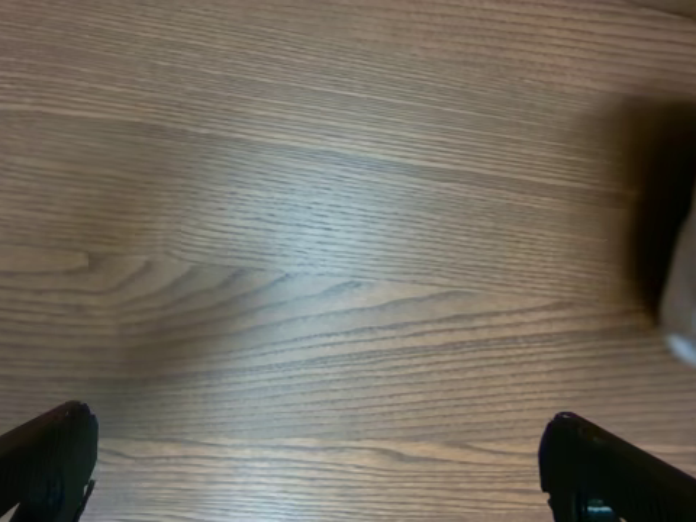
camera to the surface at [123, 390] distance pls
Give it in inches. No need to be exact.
12 in
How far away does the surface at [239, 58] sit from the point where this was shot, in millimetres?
323 mm
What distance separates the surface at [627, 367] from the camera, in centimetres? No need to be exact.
42 cm
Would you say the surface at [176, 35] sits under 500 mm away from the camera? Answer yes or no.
Yes
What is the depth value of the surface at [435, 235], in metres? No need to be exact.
0.37 m
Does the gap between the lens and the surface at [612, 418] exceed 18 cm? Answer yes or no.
Yes
